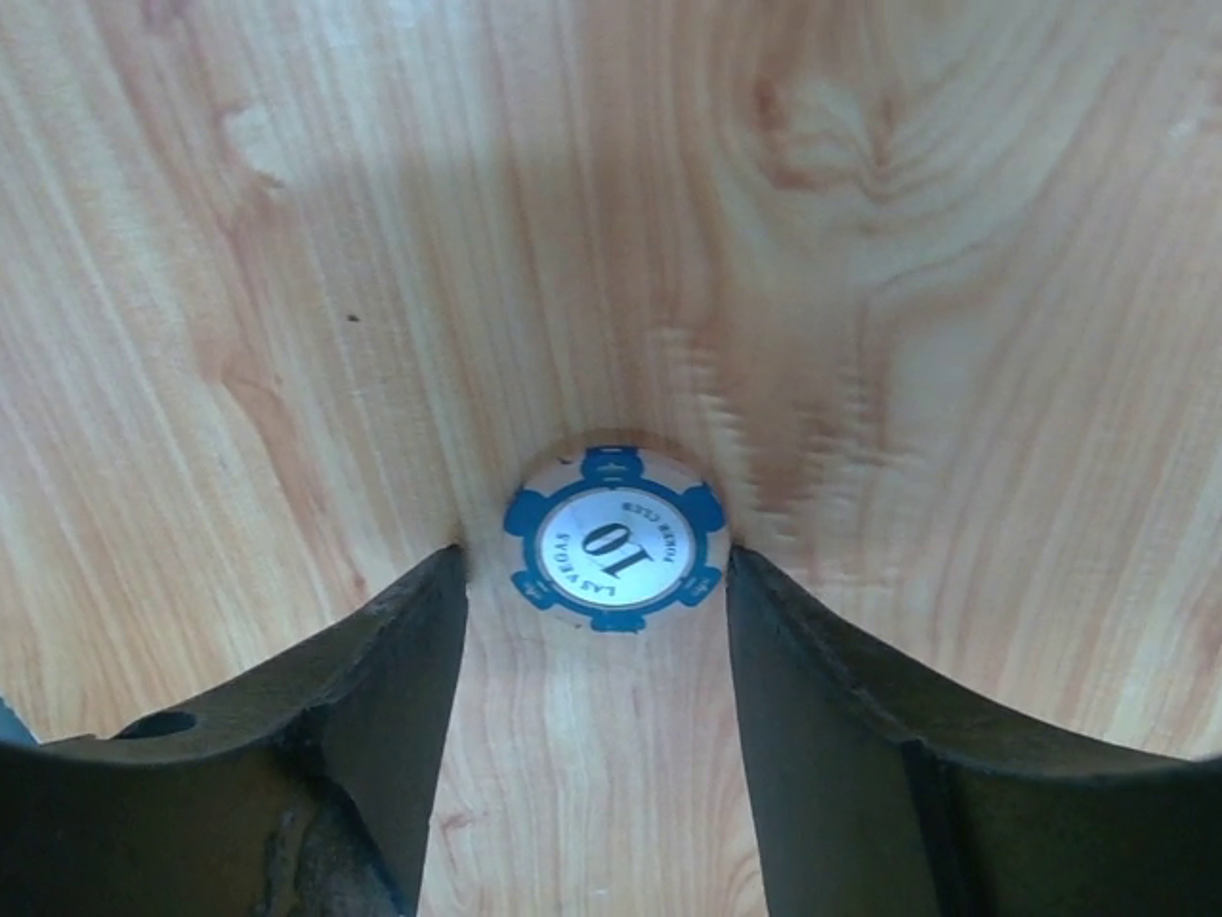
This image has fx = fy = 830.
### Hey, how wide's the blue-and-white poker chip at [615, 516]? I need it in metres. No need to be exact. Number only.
0.04

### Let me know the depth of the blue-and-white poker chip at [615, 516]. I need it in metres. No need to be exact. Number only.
0.14

